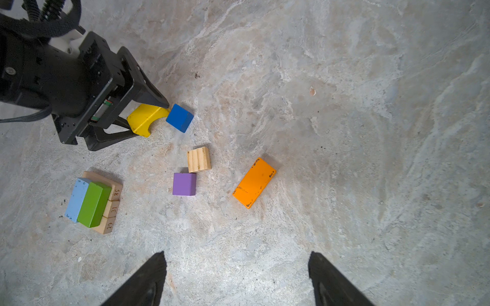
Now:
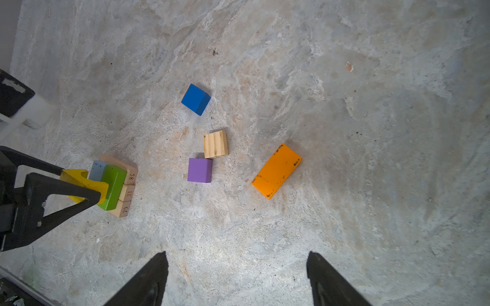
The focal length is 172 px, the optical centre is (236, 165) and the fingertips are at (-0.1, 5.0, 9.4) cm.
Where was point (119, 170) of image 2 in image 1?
[104, 186]
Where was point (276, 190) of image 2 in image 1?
[255, 200]
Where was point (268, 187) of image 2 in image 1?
[247, 198]
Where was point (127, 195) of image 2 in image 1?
[111, 211]
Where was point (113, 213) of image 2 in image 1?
[97, 230]
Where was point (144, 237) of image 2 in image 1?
[129, 252]
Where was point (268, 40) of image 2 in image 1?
[244, 66]
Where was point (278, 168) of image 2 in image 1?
[256, 180]
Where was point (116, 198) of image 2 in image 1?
[100, 214]
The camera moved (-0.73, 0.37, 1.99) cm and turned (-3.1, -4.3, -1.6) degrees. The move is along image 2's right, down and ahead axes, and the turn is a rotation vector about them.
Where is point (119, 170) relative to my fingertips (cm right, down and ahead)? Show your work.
Match in image 1: (104, 186)
Lens distortion: small
With the camera's turn undone = (104, 186) rotated by (3.1, 4.3, 1.6) degrees = (124, 172)
Parallax in x = 124 - 119 = 5 px, too small to triangulate
Depth by eye ≈ 26.5 cm
Right of the camera ≈ -18.0 cm
Down from the camera ≈ 0.6 cm
Offset = (right, down, depth) - fingertips = (-18.0, 0.6, 26.5) - (-0.1, 5.0, 9.4) = (-17.9, -4.4, 17.1) cm
Between the fingers? no
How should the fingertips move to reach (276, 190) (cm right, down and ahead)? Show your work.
Match in image 1: (255, 200)
Lens distortion: small
With the camera's turn undone = (255, 200) rotated by (3.1, 4.3, 1.6) degrees = (267, 191)
Parallax in x = 267 - 276 = -9 px, too small to triangulate
Depth by eye ≈ 19.8 cm
Right of the camera = (x - centre x) · depth / focal length = (276 - 236) · 19.8 / 172 = 4.6 cm
Down from the camera = (y - centre y) · depth / focal length = (190 - 165) · 19.8 / 172 = 2.9 cm
Offset = (right, down, depth) - fingertips = (4.6, 2.9, 19.8) - (-0.1, 5.0, 9.4) = (4.7, -2.1, 10.4) cm
Between the fingers? no
